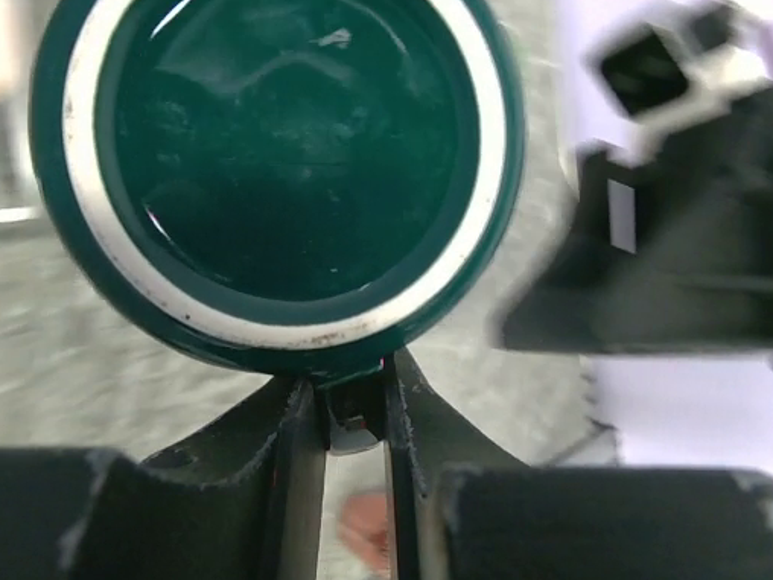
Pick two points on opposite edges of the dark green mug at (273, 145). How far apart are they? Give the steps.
Real size ≈ 8.6 cm
Opposite edges: (32, 145), (522, 145)
Apparent size = 522 - 32 = 490 px
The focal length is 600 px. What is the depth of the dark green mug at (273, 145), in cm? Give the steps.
Distance from the camera = focal length · real size / apparent size = 600 · 8.6 / 490 = 10.5 cm
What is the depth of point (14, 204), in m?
0.349
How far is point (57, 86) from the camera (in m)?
0.097
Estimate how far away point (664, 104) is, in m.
0.278
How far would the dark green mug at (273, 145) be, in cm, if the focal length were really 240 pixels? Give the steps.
Distance from the camera = focal length · real size / apparent size = 240 · 8.6 / 490 = 4.2 cm
